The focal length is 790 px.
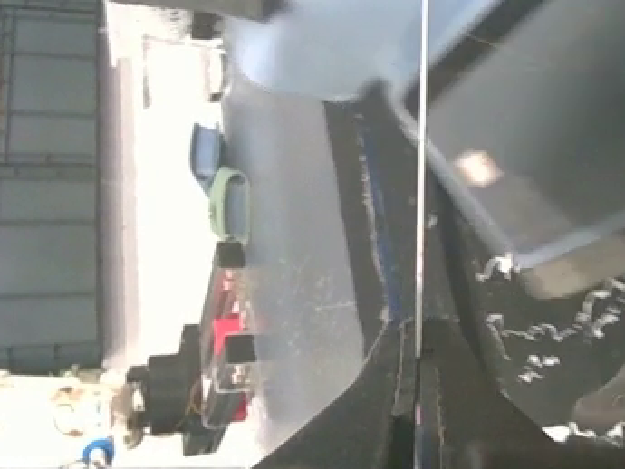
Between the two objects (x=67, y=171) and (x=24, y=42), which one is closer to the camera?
(x=67, y=171)

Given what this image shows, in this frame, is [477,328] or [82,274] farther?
[82,274]

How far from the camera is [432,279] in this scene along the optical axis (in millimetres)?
352

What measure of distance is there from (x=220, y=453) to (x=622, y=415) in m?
1.00

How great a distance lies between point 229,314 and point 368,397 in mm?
871

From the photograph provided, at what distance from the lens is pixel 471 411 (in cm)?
9.3

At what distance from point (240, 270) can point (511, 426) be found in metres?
0.81

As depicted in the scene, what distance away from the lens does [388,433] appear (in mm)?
87

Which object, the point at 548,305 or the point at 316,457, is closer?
the point at 316,457

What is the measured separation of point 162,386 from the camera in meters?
1.10

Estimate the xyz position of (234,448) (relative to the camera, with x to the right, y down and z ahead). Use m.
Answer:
(-0.103, 0.295, 1.112)

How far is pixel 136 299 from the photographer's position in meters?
2.39

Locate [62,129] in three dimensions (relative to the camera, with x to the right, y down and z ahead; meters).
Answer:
(-0.767, -0.329, 2.595)

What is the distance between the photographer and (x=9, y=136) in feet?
8.35

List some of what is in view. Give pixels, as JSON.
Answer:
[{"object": "thin credit card", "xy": [421, 153]}]

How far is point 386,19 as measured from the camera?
164 mm

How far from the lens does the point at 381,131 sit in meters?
0.41

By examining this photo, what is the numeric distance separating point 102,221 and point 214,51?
5.174 feet
